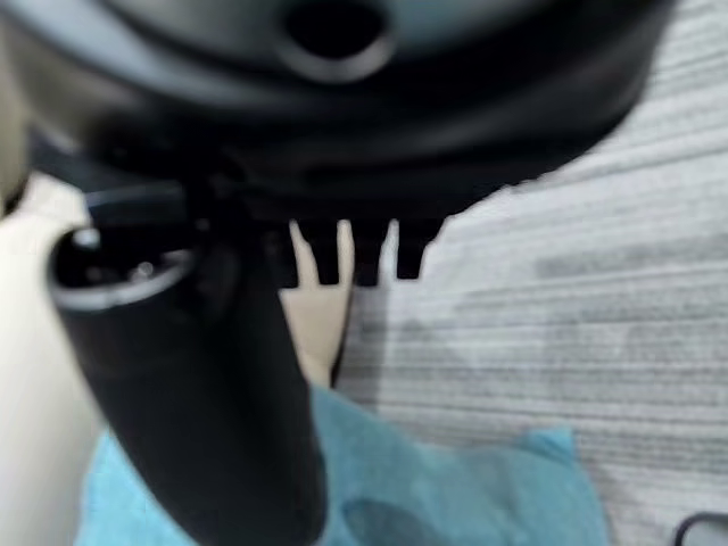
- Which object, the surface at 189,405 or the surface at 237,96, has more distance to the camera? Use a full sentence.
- Comparing how far the surface at 189,405 and the surface at 237,96 are from the camera, the farther is the surface at 189,405.
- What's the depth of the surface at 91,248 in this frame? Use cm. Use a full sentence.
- In this image, the depth of the surface at 91,248 is roughly 6.0 centimeters.
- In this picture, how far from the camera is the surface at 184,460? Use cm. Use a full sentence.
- The surface at 184,460 appears at a camera distance of 7.2 centimeters.
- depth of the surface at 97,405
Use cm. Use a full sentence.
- Seen from the camera, the surface at 97,405 lies at a depth of 6.5 centimeters.
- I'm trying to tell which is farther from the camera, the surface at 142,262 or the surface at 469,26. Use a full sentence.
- Of the pair the surface at 142,262 and the surface at 469,26, the one farther out is the surface at 142,262.
